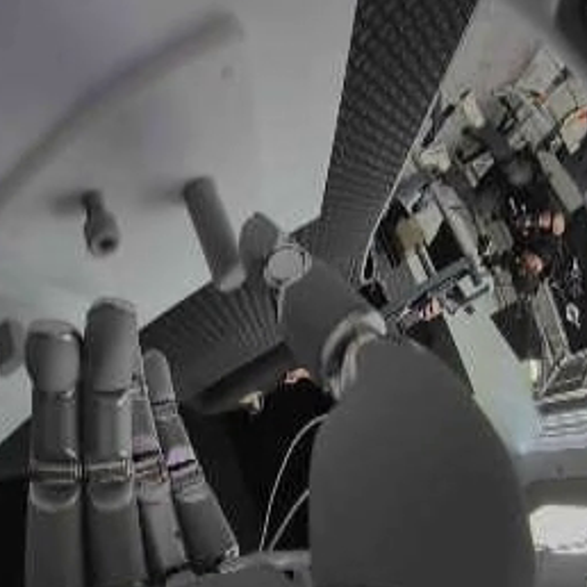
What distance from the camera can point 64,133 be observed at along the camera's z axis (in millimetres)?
79

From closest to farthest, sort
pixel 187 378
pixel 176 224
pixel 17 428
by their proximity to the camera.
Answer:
pixel 176 224 → pixel 17 428 → pixel 187 378

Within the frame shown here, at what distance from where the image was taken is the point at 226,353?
1.601 ft

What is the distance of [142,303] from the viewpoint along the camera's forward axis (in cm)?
19.8

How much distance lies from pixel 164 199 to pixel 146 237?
0.02 meters

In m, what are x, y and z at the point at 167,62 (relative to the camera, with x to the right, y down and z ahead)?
(-0.037, -0.062, 0.087)

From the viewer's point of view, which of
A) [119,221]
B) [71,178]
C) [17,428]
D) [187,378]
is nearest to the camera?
[71,178]

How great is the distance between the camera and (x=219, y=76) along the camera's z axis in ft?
0.34

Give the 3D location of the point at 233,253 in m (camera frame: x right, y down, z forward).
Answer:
(-0.024, -0.013, 0.124)

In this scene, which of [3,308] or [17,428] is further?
[17,428]

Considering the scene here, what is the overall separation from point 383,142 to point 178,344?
0.851 feet

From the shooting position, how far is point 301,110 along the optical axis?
0.480ft

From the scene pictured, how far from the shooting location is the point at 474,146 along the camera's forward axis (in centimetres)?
245.8

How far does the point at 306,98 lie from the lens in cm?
14.2

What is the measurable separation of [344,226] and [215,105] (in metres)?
0.22

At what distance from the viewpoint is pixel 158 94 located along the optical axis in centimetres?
9.3

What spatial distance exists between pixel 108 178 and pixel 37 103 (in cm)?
3.9

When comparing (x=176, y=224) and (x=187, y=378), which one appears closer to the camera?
(x=176, y=224)

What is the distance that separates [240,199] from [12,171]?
0.12 metres

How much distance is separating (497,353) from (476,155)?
1592 mm

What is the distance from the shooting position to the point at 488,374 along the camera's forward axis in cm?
287.1

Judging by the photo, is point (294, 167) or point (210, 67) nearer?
point (210, 67)

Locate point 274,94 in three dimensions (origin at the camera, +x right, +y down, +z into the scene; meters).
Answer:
(-0.006, -0.071, 0.128)
